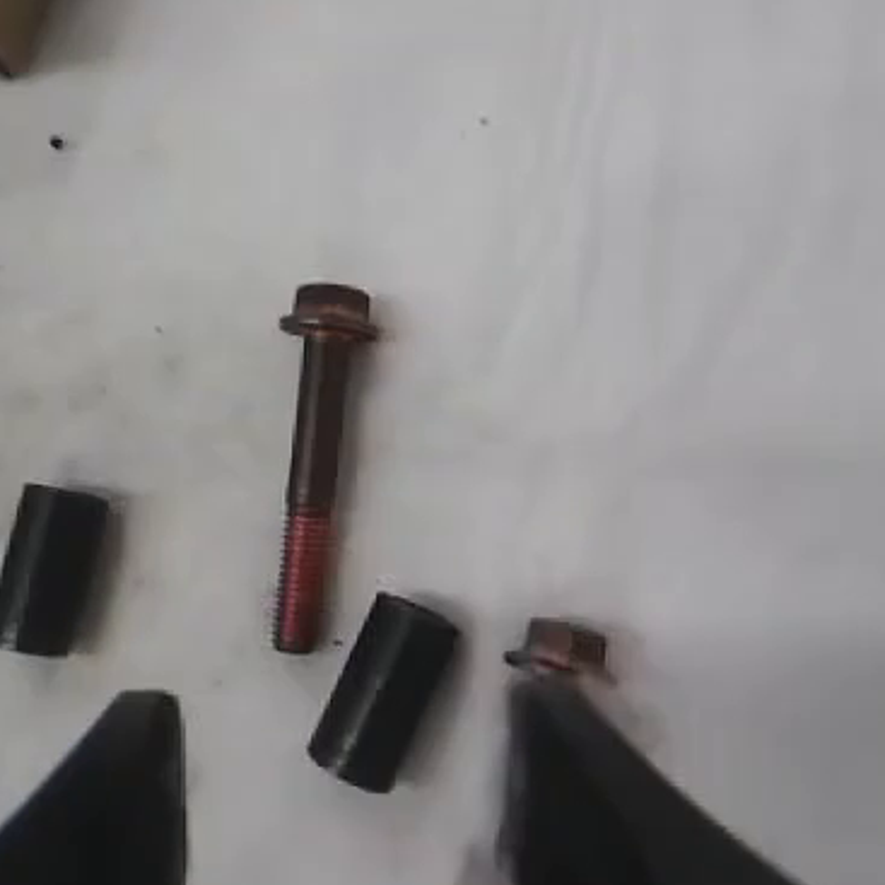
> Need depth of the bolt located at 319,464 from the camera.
23.4 cm
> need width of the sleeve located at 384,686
1.7 cm
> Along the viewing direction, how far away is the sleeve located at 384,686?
21.7 cm
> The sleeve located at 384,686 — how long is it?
3.5 cm
